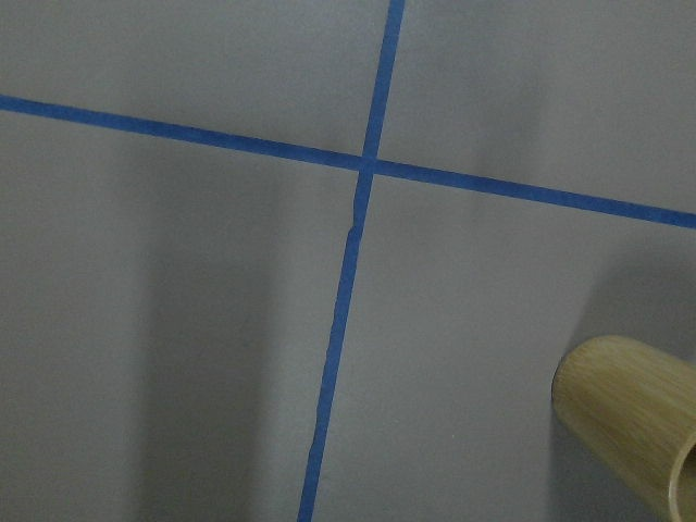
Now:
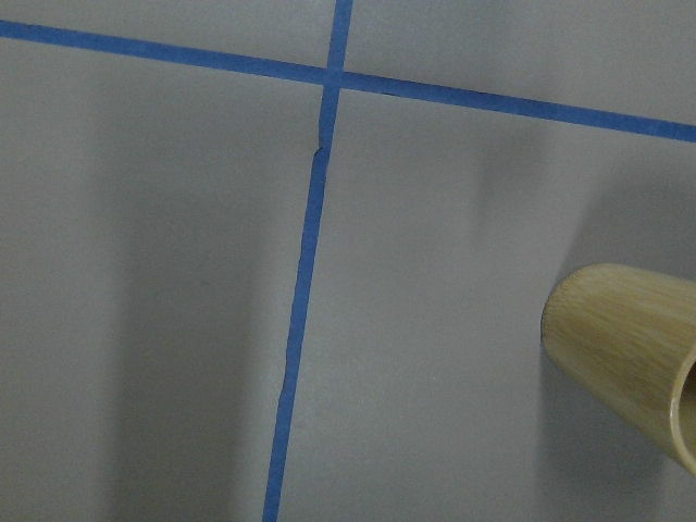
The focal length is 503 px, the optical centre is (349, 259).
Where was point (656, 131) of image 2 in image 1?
[658, 217]
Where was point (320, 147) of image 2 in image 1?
[354, 225]
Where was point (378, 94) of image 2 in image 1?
[408, 179]
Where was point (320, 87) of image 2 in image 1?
[355, 173]
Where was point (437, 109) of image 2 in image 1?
[461, 194]
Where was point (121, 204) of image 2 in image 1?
[172, 272]
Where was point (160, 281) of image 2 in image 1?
[205, 342]
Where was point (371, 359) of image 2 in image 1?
[395, 418]
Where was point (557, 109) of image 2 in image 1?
[569, 196]
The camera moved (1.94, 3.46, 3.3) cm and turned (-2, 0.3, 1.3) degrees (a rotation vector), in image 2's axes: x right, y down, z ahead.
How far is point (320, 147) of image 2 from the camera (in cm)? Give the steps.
In image 1: (354, 225)
Lens distortion: small
Without the rotation = (354, 225) rotated by (2, -0.3, -1.3) degrees = (350, 207)
Parallax in y = 207 - 147 = 60 px
Pixels from centre = 207 - 259 = -52 px
Depth = (focal length × move down - pixels from centre × move ahead) / parallax = (503 × 3.46 - (-52) × 3.3) / 60 = (1740.38 - (-171.6)) / 60 = 1911.98 / 60 = 31.9 cm
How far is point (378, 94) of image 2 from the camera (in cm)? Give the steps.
In image 1: (408, 179)
Lens distortion: small
Without the rotation = (408, 179) rotated by (2, -0.3, -1.3) degrees = (404, 160)
Parallax in y = 160 - 94 = 66 px
Pixels from centre = 160 - 259 = -99 px
Depth = (focal length × move down - pixels from centre × move ahead) / parallax = (503 × 3.46 - (-99) × 3.3) / 66 = (1740.38 - (-326.7)) / 66 = 2067.08 / 66 = 31.3 cm
